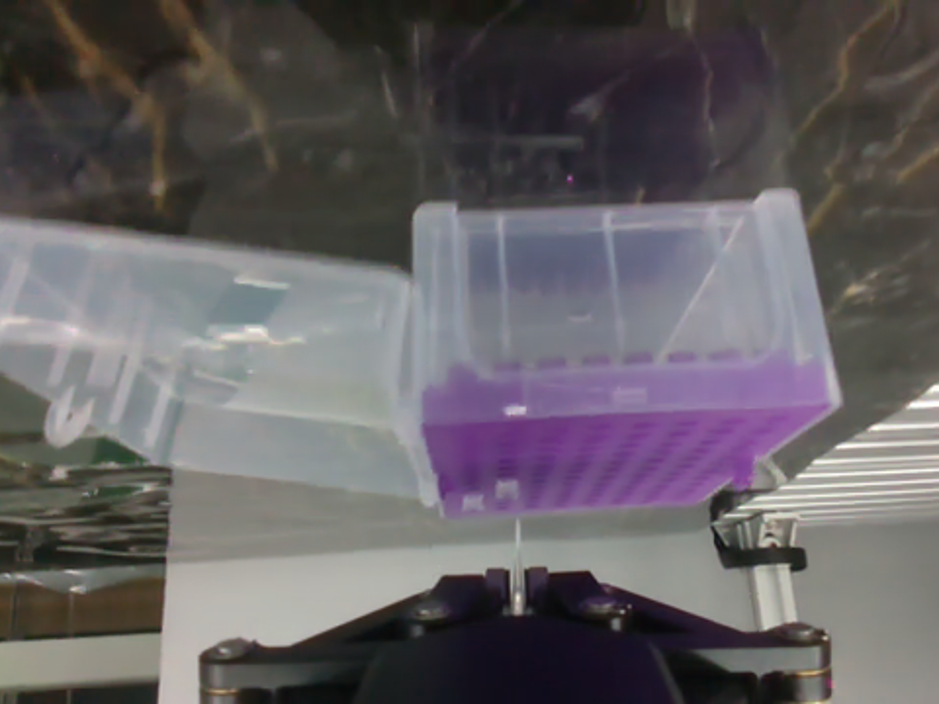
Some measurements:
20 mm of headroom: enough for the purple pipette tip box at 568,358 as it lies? No.
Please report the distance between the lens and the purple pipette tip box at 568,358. 165 mm.
